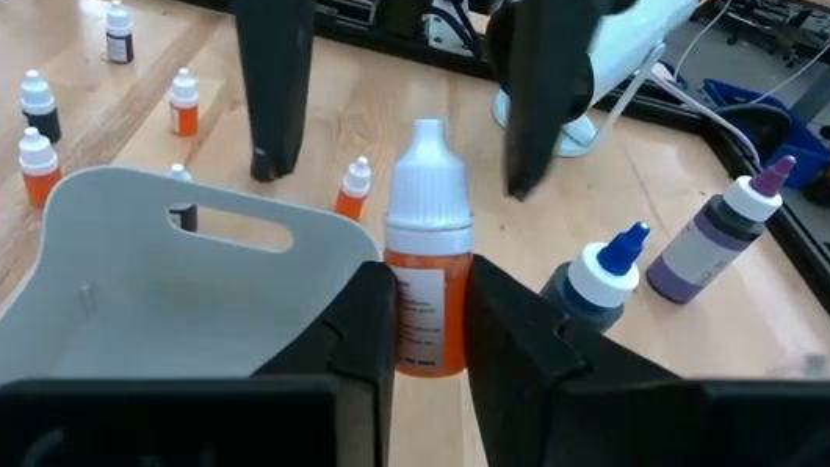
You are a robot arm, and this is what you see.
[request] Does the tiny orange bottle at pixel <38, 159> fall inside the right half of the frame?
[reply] no
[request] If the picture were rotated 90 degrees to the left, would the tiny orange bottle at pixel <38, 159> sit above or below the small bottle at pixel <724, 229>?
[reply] below
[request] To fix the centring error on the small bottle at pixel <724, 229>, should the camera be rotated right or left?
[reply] right
